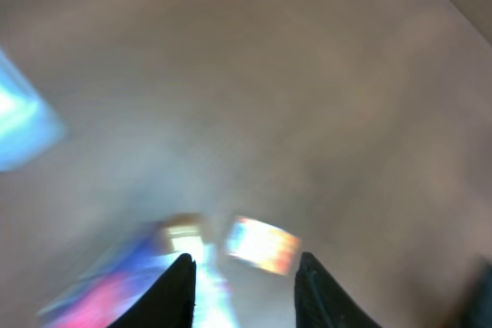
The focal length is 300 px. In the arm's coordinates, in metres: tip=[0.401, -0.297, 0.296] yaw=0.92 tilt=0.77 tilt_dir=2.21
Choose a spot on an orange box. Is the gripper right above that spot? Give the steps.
Orange box: pixel (261, 245)
Spot straight below the gripper: (178, 252)
Gap right in the picture ≈ 0.111 m
Gap up in the picture ≈ 0.011 m
Picture right, in the arm's axes = (cos(yaw), sin(yaw)) = (cos(0.92), sin(0.92)) = (0.606, 0.796)
Picture up, in the arm's axes = (-sin(yaw), cos(yaw)) = (-0.796, 0.606)
Move = gap right · picture right + gap up · picture up = 0.111 · (0.606, 0.796) + 0.011 · (-0.796, 0.606) = (0.059, 0.095) m
New position = tip + move = (0.401, -0.297) + (0.059, 0.095) = (0.460, -0.202) m
Distance to move = √(0.059² + 0.095²) = 0.112 m
Lined up (within 0.02 m)? 0.112 ≥ 0.02, so no
